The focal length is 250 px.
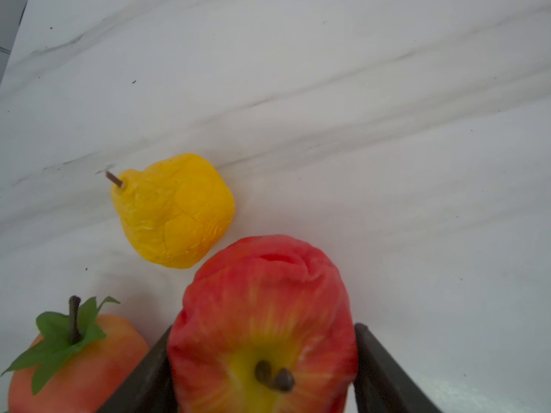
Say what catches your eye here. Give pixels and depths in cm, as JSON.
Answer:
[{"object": "green leaf", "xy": [50, 356], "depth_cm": 11.2}, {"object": "yellow fruit", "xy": [177, 211], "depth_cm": 11.1}, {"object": "red apple", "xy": [263, 288], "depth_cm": 7.2}]

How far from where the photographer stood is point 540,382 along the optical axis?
11.9 centimetres

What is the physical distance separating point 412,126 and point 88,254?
0.212m

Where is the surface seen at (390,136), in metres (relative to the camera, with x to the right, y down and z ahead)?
(0.063, -0.037, 0.140)

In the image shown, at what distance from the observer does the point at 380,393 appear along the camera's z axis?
0.074 metres

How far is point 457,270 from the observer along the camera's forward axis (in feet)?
0.421

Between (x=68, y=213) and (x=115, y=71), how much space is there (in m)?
0.100

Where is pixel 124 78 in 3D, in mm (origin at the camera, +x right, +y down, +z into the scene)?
(-109, -87, 174)

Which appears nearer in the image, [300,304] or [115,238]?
[300,304]

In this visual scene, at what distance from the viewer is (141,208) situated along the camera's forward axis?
101mm

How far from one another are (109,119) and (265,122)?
0.373 ft

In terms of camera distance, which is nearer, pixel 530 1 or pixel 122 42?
pixel 530 1

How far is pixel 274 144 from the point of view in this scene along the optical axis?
151mm

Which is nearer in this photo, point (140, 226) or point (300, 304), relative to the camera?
point (300, 304)

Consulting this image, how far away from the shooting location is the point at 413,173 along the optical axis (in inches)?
5.36

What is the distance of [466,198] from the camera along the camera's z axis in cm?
13.1

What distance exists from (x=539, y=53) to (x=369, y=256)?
134 millimetres

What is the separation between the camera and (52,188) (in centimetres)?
17.4
